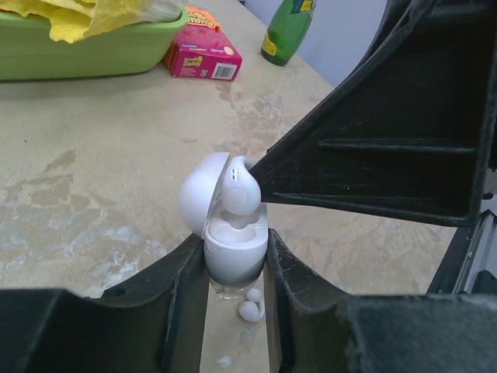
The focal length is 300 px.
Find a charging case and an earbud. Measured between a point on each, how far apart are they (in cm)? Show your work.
Charging case: at (235, 240), depth ≈ 10.7 cm
Earbud: at (241, 193), depth ≈ 11.4 cm
Gap in the image plane ≈ 1.6 cm
Depth gap = 11.4 - 10.7 = 0.7 cm
Distance = √(gap in the image plane² + depth gap²) = √(1.6² + 0.7²) = 1.7 cm
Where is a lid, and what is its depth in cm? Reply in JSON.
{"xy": [200, 188], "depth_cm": 10.5}
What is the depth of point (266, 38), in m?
0.57
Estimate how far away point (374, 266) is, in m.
0.36
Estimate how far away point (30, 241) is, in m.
0.22
